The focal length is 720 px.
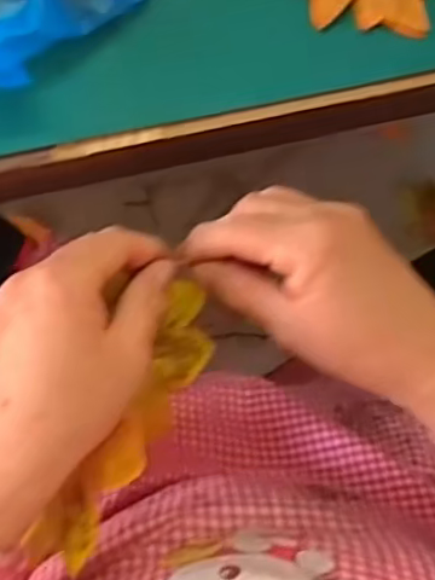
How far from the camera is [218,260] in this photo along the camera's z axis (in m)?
0.343

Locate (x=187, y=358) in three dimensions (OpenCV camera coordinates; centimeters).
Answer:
(-1.6, 3.5, 39.1)

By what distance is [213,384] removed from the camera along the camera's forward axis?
0.533m

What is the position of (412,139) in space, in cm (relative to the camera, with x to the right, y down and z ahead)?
(33.0, -25.7, 120.8)

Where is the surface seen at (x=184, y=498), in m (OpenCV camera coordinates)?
(-0.018, 0.107, 0.399)

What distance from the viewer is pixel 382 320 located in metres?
0.315

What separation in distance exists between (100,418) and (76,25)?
20.8cm

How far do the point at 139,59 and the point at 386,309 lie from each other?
0.214 m

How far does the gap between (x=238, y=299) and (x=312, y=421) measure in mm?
200

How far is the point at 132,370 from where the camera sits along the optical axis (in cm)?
31.1

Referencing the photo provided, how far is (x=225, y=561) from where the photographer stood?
0.311 m

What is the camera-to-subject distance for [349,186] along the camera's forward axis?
46.86 inches

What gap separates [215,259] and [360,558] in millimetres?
140

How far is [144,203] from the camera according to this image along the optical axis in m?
1.129

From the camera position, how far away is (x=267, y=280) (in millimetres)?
335

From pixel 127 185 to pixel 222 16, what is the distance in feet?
2.319

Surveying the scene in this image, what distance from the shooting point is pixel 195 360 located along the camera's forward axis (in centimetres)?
39.5
